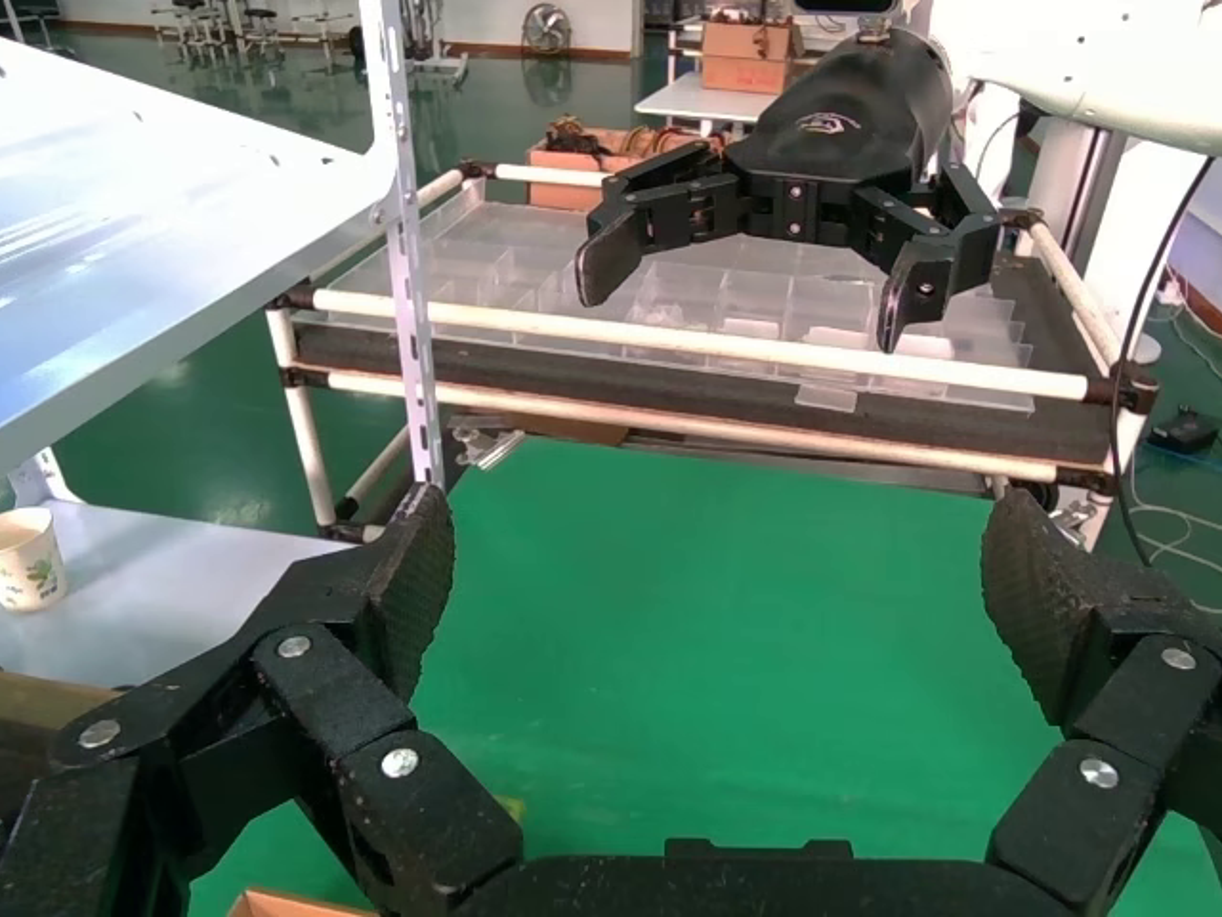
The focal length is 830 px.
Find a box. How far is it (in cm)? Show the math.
Position in the image: (751, 52)
Edge pixels: (703, 59), (795, 59)
Apparent size = 795 - 703 = 92 px
Actual size ≈ 37.3 cm
Depth = focal length · actual size / apparent size = 830 · 37.3 / 92 = 336.5 cm
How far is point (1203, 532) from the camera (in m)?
2.099
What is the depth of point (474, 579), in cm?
66.9
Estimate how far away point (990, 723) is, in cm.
57.1
